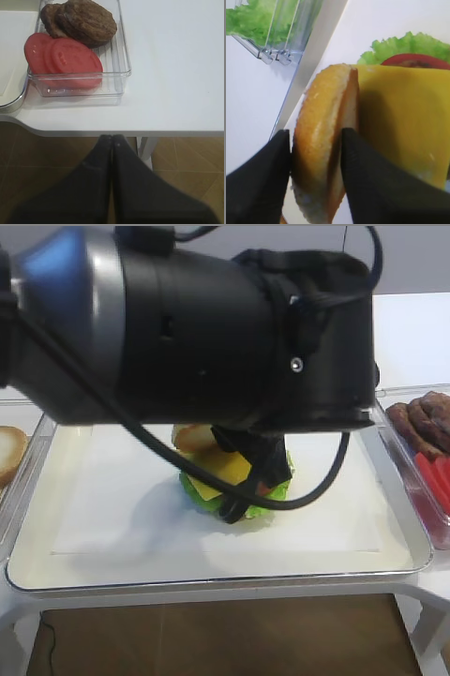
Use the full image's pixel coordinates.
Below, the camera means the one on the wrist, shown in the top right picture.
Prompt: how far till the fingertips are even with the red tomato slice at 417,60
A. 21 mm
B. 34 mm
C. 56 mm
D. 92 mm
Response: C

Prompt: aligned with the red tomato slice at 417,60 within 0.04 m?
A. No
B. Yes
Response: A

